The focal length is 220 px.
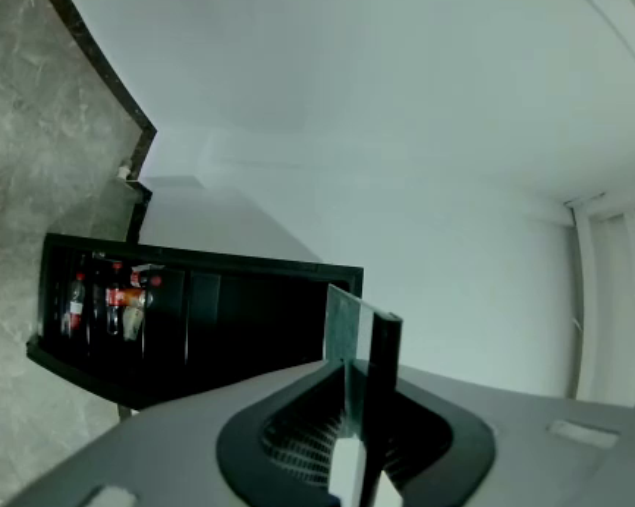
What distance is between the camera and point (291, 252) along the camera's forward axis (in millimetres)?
919

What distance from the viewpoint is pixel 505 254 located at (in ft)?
3.160

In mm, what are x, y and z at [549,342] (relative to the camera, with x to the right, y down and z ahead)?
(1449, 582, 886)

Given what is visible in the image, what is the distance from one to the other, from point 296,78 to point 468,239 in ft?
3.431

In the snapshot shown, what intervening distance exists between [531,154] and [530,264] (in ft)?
2.212

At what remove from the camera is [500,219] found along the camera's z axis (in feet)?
3.243

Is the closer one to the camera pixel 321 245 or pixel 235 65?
pixel 235 65

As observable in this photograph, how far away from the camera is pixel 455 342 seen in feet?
2.877

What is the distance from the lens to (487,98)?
0.537 meters

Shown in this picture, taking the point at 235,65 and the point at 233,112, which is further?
the point at 233,112

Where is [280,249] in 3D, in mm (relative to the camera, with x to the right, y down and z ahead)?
(-152, -15, 919)

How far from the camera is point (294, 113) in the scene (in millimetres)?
799

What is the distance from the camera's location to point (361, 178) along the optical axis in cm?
97.0

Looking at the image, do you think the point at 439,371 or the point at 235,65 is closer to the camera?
the point at 235,65

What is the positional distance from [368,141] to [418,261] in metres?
0.586

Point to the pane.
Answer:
[348,339]

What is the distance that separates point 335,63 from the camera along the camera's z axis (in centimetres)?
57.0

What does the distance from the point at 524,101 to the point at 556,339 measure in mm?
1476
